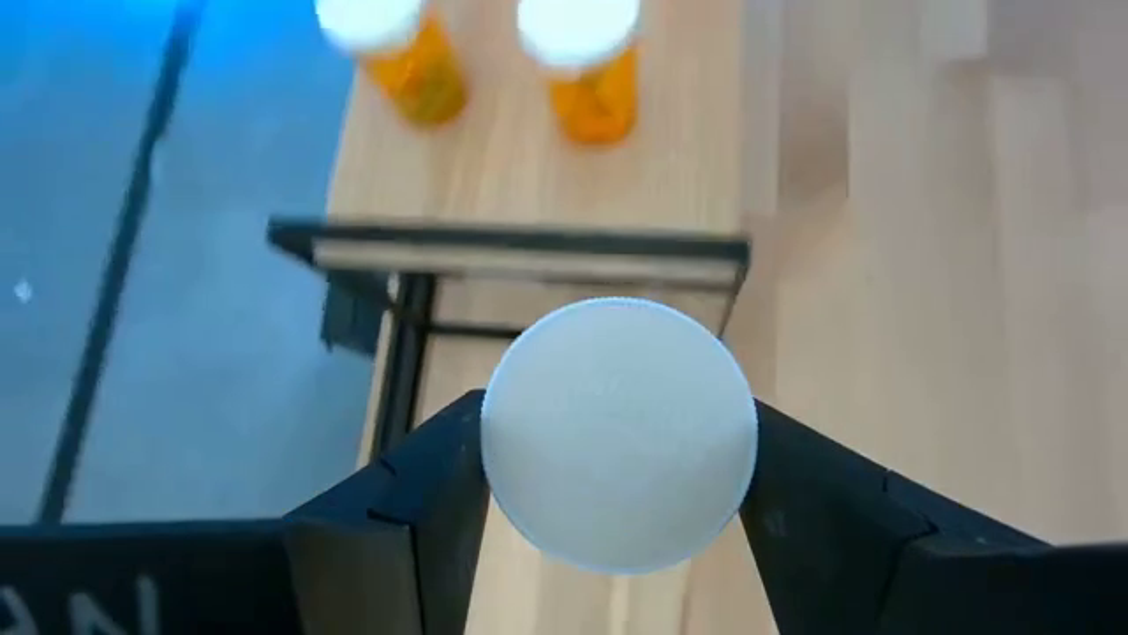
the white cap at <621, 404> is the destination; in depth from the camera, the orange bottle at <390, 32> goes closer
For the white cap at <621, 404> to get to the orange bottle, it must be dragged across the image to the left.
The way the orange bottle must go, vertically in the frame, to land at the white cap at <621, 404> is down.
